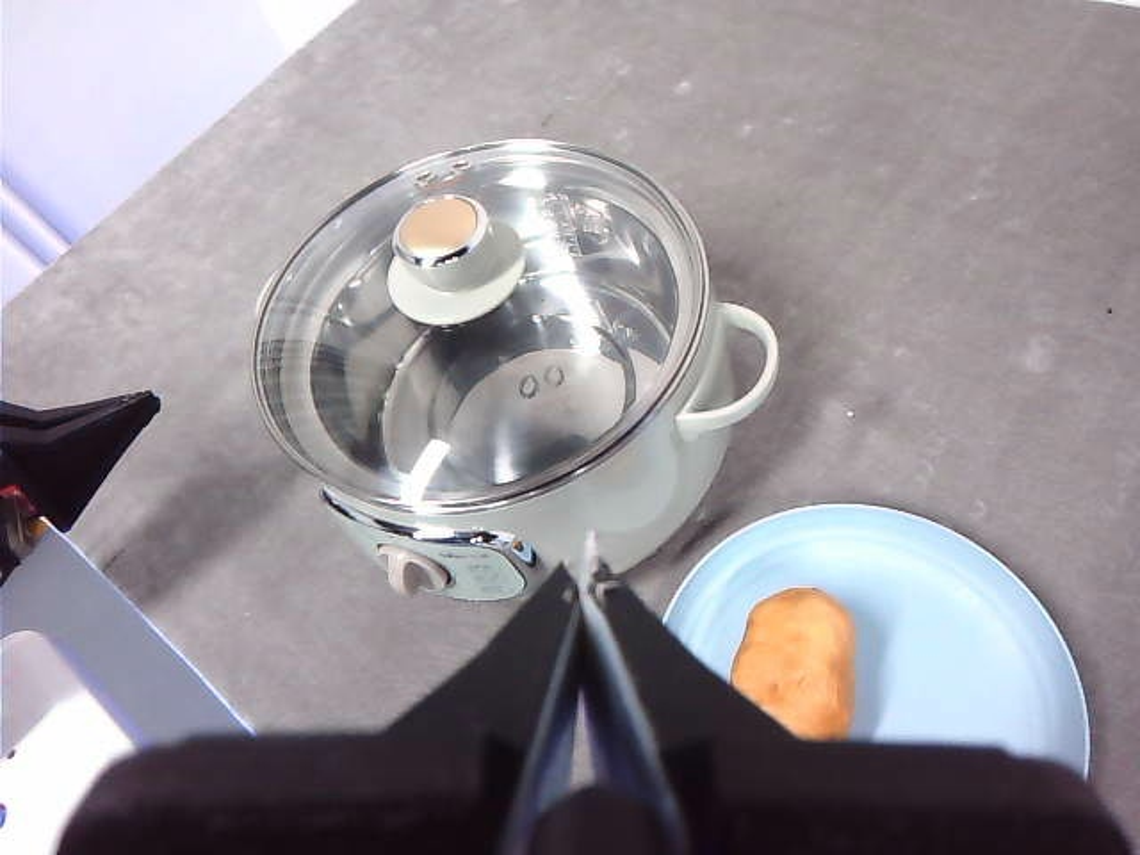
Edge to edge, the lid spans 24.0 centimeters.
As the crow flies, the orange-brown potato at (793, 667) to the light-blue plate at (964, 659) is 10.0 centimeters.
